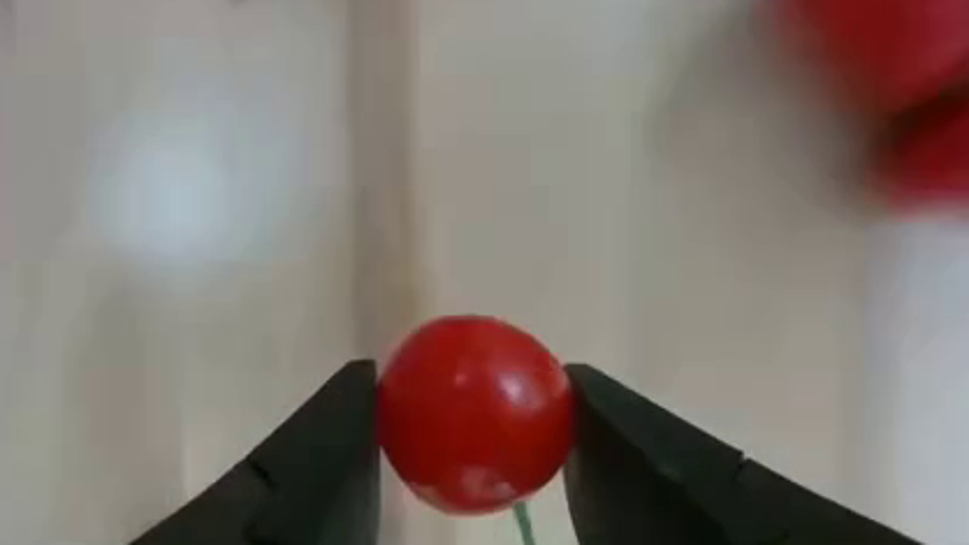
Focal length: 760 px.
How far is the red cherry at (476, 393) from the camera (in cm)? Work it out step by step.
Physical size ≈ 2.4 cm
Edge pixels: (476, 316), (476, 513)
Apparent size = 513 - 316 = 197 px
Distance = focal length * physical size / apparent size = 760 * 2.4 / 197 = 9.3 cm
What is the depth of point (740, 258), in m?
0.157
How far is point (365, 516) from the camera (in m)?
0.084
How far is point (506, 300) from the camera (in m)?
0.154
